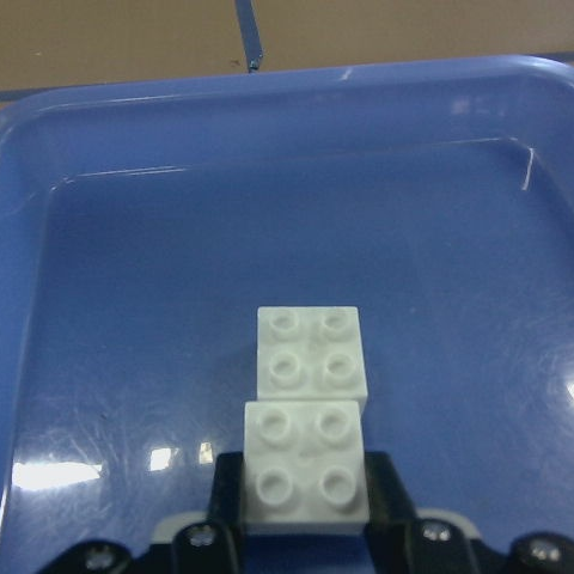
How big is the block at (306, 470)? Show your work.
Real span ≈ 3.3 cm
Edge pixels: (306, 402), (306, 533)
Span in pixels = 533 − 402 = 131 px
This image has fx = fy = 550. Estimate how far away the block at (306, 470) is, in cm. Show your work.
Depth = focal length × real span / span in pixels = 550 × 3.3 / 131 = 13.9 cm
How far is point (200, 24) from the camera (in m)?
0.333
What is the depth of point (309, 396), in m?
0.158
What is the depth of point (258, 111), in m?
0.236
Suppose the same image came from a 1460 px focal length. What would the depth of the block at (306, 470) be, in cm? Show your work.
Depth = focal length × real span / span in pixels = 1460 × 3.3 / 131 = 36.8 cm
